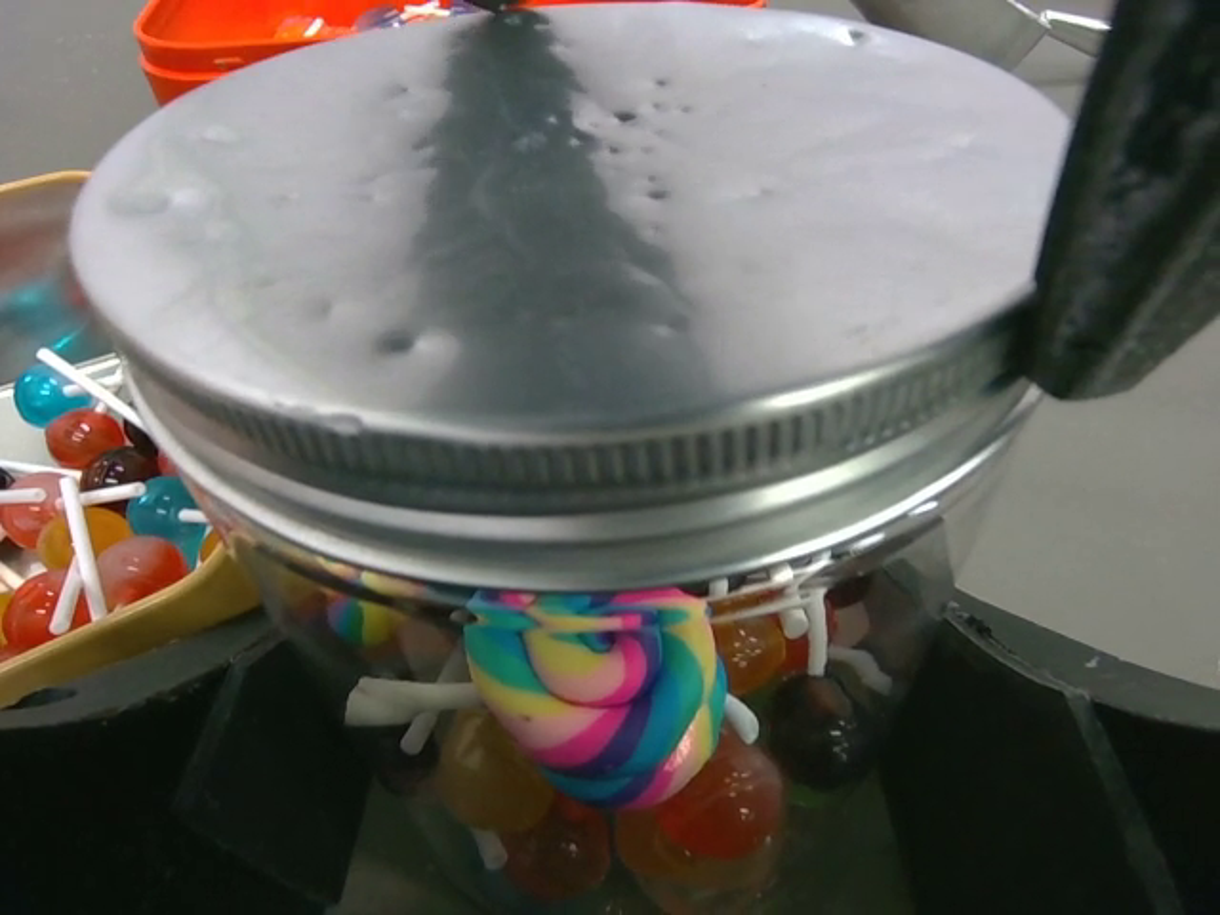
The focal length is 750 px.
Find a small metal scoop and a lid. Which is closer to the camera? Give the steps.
Small metal scoop: at (994, 29), depth ≈ 30.1 cm
Lid: at (586, 284), depth ≈ 5.3 cm
Comparison: 5.3 < 30.1
Answer: lid
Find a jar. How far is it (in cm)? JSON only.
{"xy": [565, 342], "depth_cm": 4.9}
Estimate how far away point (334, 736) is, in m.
0.110
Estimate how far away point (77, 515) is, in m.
0.133
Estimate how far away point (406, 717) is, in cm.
7.4
